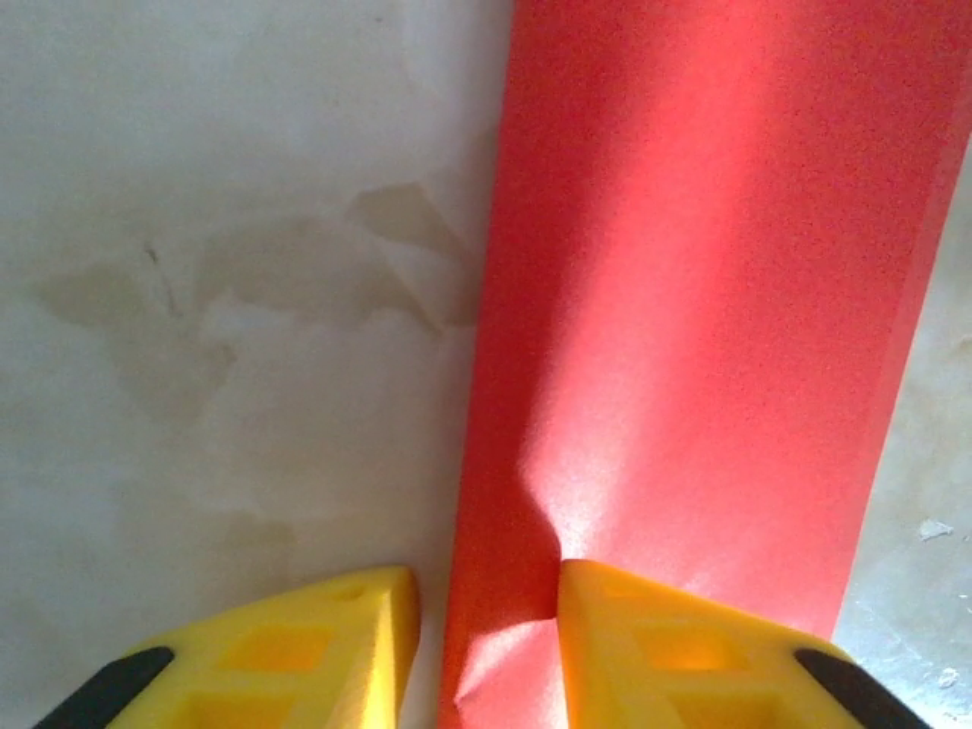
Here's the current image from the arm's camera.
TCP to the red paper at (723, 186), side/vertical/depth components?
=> Right: 37 millimeters, up: 57 millimeters, forward: 25 millimeters
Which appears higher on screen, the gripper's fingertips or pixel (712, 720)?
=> The gripper's fingertips
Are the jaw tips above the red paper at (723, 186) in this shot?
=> No
